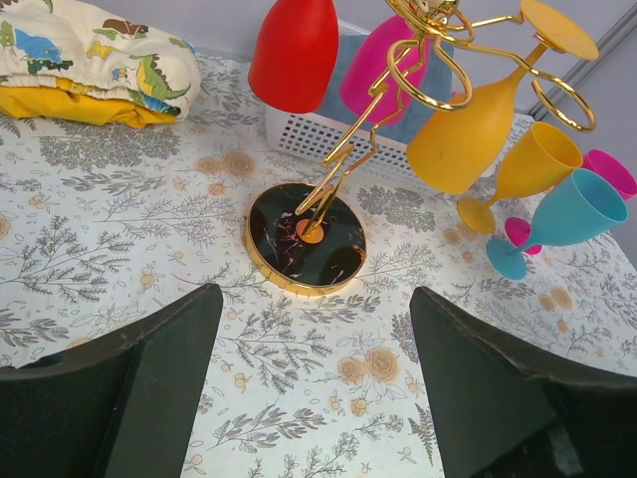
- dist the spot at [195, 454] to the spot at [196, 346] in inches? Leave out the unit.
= 10
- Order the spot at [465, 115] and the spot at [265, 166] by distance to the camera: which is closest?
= spot at [465, 115]
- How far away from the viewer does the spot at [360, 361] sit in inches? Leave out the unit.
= 17
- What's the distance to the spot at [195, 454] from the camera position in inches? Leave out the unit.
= 13
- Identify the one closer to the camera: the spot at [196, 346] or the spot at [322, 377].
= spot at [196, 346]
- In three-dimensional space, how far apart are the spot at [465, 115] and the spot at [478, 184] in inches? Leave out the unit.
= 14
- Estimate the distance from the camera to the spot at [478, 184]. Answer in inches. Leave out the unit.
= 27
